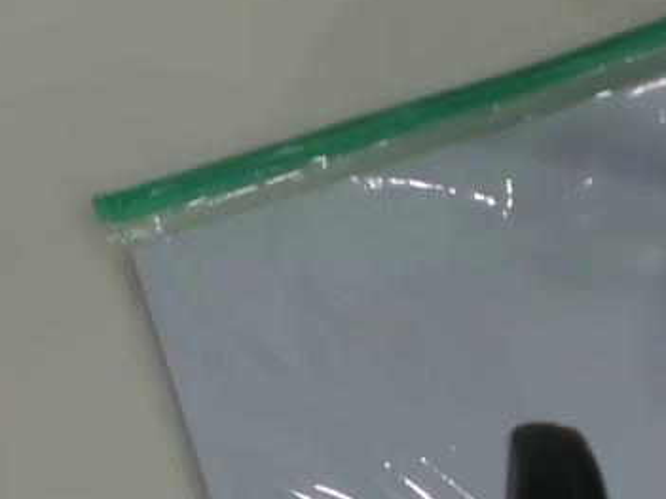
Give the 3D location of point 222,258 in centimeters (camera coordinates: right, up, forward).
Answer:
(-3.8, -0.3, 40.3)

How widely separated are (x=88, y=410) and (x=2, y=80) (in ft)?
0.410

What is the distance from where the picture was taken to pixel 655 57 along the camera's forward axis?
425 millimetres

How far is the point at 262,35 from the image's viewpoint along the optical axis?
430 millimetres

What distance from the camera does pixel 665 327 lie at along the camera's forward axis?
40.2 cm

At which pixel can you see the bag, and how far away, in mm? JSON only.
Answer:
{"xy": [598, 342], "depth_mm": 400}

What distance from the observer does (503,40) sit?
1.409 ft

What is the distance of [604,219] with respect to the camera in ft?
1.345

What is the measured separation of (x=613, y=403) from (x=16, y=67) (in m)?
0.243

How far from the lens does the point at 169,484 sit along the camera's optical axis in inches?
15.05

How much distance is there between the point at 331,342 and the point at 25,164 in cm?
12.5

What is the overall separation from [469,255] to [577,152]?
55 mm

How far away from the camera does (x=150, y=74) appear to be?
0.424m

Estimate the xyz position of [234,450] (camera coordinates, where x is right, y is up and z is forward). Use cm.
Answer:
(-3.3, -6.7, 38.5)

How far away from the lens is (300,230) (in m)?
0.407
